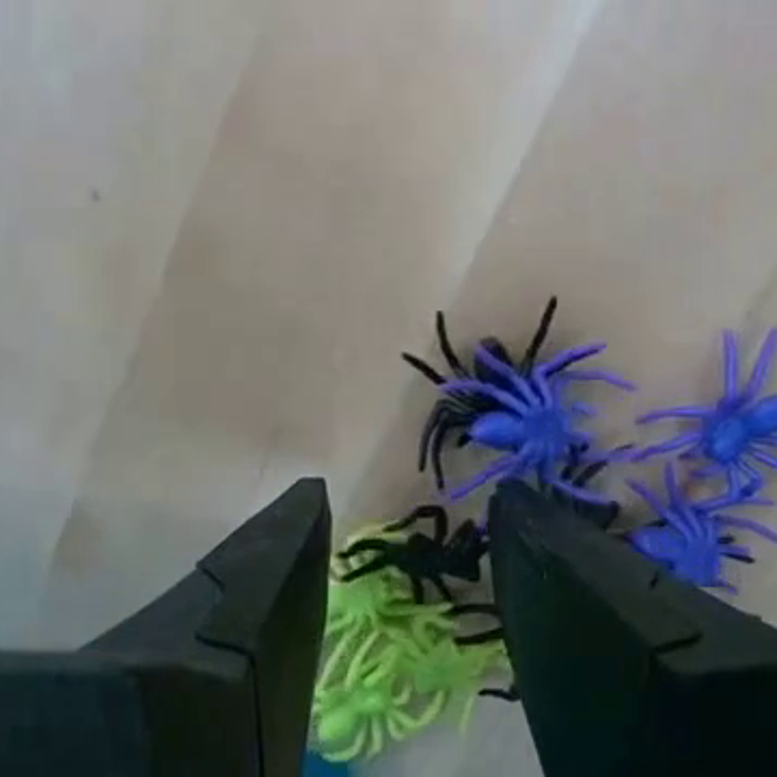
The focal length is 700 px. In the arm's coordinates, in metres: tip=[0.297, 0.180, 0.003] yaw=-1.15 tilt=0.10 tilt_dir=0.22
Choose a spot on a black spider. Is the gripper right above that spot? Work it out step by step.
Black spider: pixel (417, 551)
Where the gripper would land: (408, 485)
Gap right in the image ≈ 0.002 m
Gap up in the image ≈ -0.012 m
Image right, in the arm's axes = (cos(yaw), sin(yaw)) = (cos(-1.15), sin(-1.15)) = (0.408, -0.913)
Image up, in the arm's axes = (-sin(yaw), cos(yaw)) = (0.913, 0.408)
Move = gap right × image right + gap up × image up = 0.002 × (0.408, -0.913) + (-0.012) × (0.913, 0.408) = (-0.010, -0.007) m
Target = tip + move = (0.297, 0.180) + (-0.010, -0.007) = (0.287, 0.173) m
Distance to move = √((-0.010)² + (-0.007)²) = 0.012 m
Lined up (within 0.02 m)? 0.012 < 0.02, so yes
